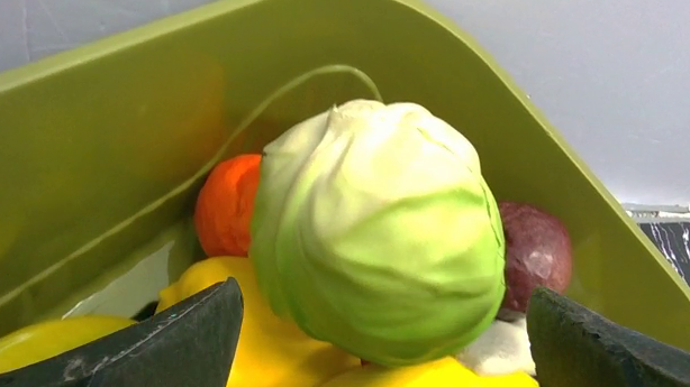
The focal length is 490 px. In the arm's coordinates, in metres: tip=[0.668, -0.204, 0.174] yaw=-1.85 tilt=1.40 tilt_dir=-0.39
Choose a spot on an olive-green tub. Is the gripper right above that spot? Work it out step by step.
Olive-green tub: at (70, 148)
Where the gripper would land: (381, 299)
Gap right in the picture ≈ -0.092 m
Gap up in the picture ≈ 0.034 m
Picture right, in the arm's axes = (cos(yaw), sin(yaw)) = (cos(-1.85), sin(-1.85)) = (-0.276, -0.961)
Picture up, in the arm's axes = (-sin(yaw), cos(yaw)) = (0.961, -0.276)
Move = gap right × picture right + gap up × picture up = -0.092 × (-0.276, -0.961) + 0.034 × (0.961, -0.276) = (0.058, 0.079) m
Target = tip + move = (0.668, -0.204) + (0.058, 0.079) = (0.726, -0.125) m
Distance to move = √(0.058² + 0.079²) = 0.098 m
Lined up (within 0.02 m)? 0.098 ≥ 0.02, so no
